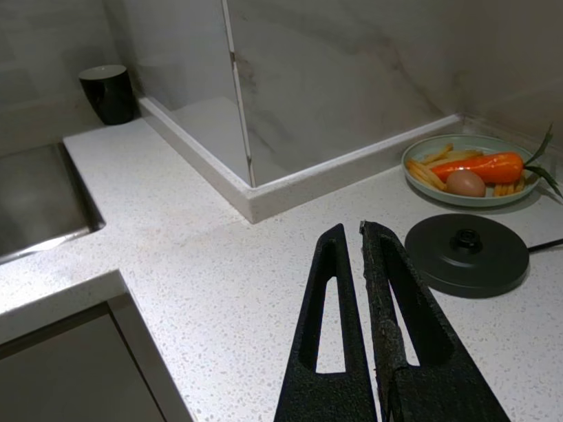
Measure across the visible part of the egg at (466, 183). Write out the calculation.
Actual span: about 4.9 cm
Edges: (446, 183), (484, 183)
Apparent span = 484 - 446 = 38 px
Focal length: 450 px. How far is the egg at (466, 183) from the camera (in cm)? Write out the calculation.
Distance from the camera = focal length * actual span / apparent span = 450 * 4.9 / 38 = 58.0 cm
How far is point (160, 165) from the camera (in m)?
0.73
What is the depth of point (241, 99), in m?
0.51
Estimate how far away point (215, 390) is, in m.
0.39
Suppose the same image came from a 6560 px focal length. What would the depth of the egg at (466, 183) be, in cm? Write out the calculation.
Distance from the camera = focal length * actual span / apparent span = 6560 * 4.9 / 38 = 845.9 cm
